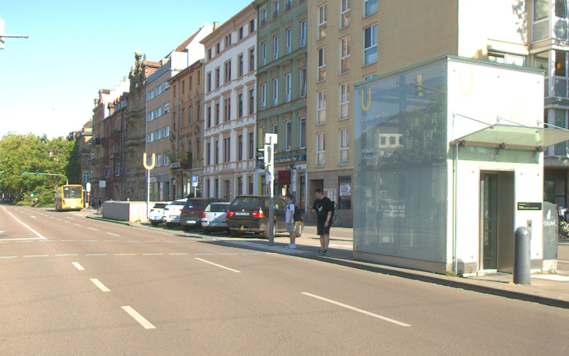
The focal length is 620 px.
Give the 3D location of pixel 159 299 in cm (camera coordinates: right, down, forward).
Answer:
(-188, 173, 934)

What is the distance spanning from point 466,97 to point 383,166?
261 cm

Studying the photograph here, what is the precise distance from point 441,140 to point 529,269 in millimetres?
3471

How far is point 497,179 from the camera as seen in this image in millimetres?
13762

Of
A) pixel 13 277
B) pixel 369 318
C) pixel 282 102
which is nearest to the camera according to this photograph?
pixel 369 318

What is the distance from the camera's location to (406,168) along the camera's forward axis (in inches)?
538

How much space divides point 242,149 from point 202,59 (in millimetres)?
14382

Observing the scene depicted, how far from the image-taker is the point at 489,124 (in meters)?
12.9

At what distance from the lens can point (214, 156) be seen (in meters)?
61.2

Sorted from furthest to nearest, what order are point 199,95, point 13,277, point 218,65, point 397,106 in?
1. point 199,95
2. point 218,65
3. point 397,106
4. point 13,277

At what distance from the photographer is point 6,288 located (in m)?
10.2

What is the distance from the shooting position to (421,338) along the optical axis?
6.90 m

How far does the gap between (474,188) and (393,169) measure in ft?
6.68

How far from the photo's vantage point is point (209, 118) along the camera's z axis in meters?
63.7

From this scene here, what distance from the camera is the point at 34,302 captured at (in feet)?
29.3

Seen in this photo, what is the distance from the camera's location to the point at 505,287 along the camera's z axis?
1050 centimetres

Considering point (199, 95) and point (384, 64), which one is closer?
point (384, 64)

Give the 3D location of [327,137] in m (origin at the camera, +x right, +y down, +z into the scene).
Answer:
(2.78, -2.53, 40.35)

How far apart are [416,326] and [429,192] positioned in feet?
18.9

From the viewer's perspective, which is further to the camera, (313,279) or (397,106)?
(397,106)

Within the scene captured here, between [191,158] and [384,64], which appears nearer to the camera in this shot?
[384,64]

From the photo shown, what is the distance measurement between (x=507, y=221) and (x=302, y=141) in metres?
31.6

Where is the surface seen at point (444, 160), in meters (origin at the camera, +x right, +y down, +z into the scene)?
(3.25, -0.34, 12.56)
